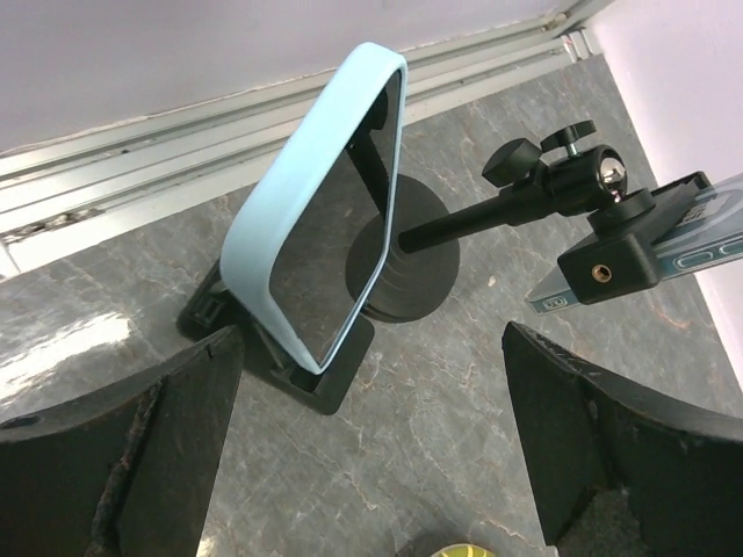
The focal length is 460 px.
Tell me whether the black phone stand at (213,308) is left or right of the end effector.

Left.

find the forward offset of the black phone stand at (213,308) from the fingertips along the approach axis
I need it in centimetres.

About 7.1 centimeters.

